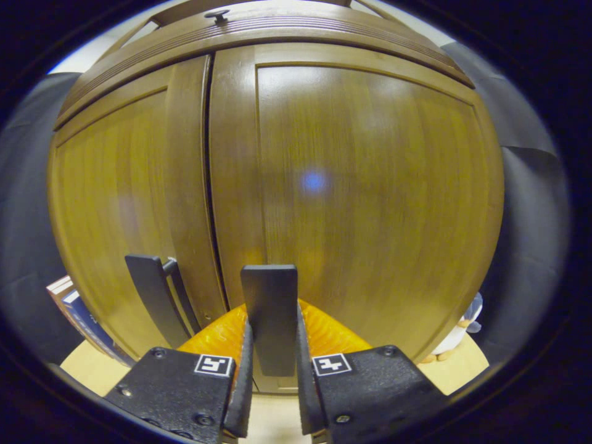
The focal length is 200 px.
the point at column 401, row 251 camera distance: 13.7 centimetres.
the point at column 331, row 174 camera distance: 12.1 centimetres.
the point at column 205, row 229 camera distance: 12.7 centimetres.
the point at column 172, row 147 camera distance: 11.0 centimetres.
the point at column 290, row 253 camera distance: 13.4 centimetres.
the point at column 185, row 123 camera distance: 10.6 centimetres.
